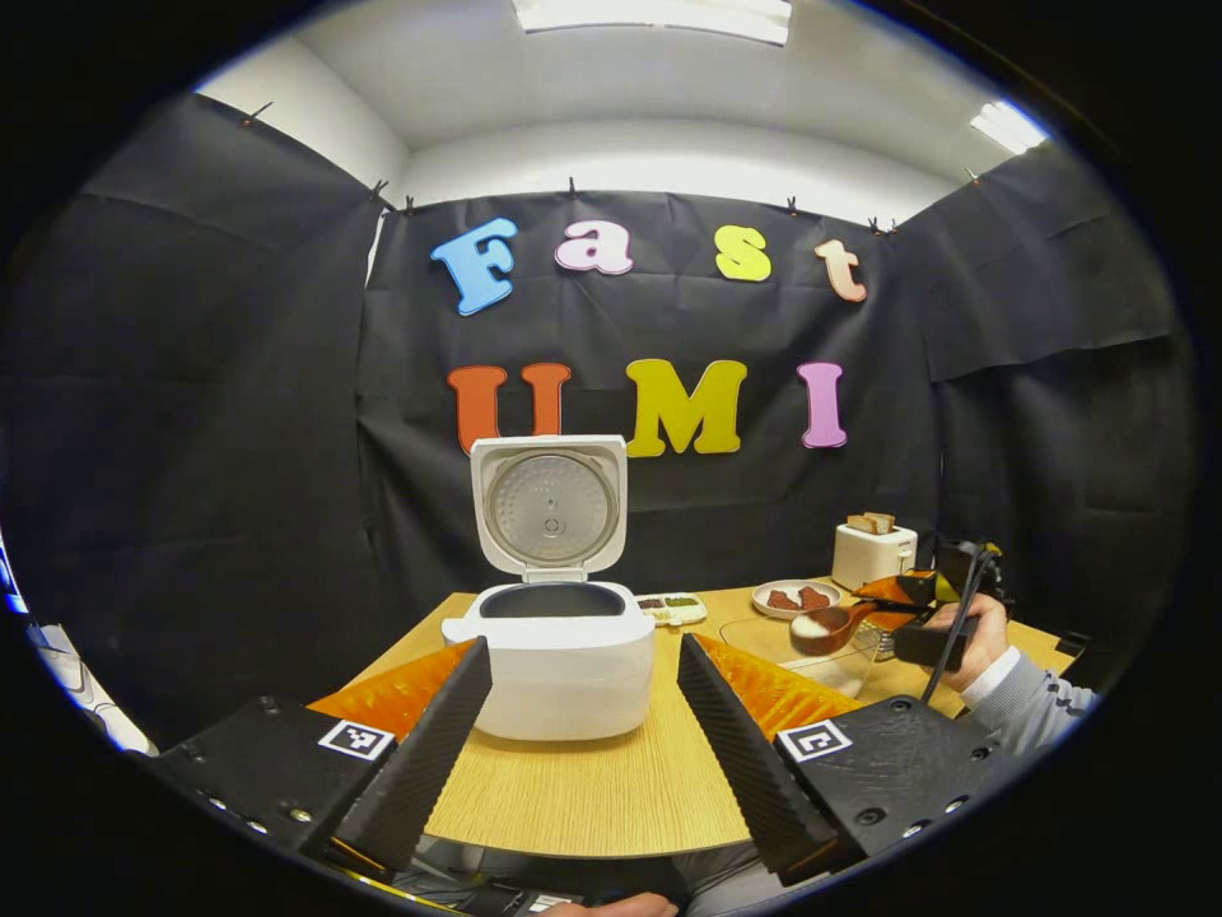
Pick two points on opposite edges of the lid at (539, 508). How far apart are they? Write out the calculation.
Physical size ≈ 22.0 cm
Edges: (475, 508), (624, 508)
Size in pixels = 624 - 475 = 149 px
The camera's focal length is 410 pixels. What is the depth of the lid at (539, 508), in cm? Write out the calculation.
Depth = focal length · physical size / size in pixels = 410 · 22.0 / 149 = 60.5 cm
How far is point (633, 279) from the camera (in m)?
1.00
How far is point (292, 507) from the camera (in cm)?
71.3
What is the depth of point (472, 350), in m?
0.99
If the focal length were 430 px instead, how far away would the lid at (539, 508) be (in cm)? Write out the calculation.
Depth = focal length · physical size / size in pixels = 430 · 22.0 / 149 = 63.5 cm
